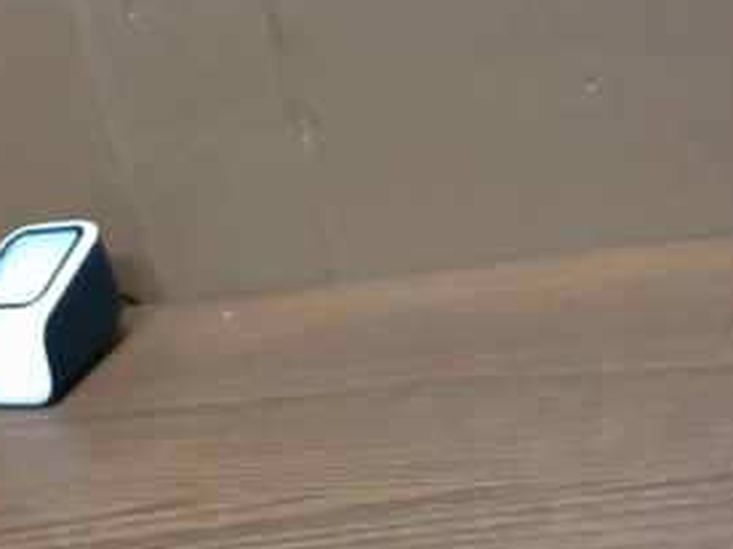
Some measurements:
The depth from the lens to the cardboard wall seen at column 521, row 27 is 56 cm.
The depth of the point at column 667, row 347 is 48 cm.
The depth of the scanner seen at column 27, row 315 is 55 cm.
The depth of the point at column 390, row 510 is 40 cm.
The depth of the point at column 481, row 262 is 64 cm.
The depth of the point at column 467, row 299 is 59 cm.
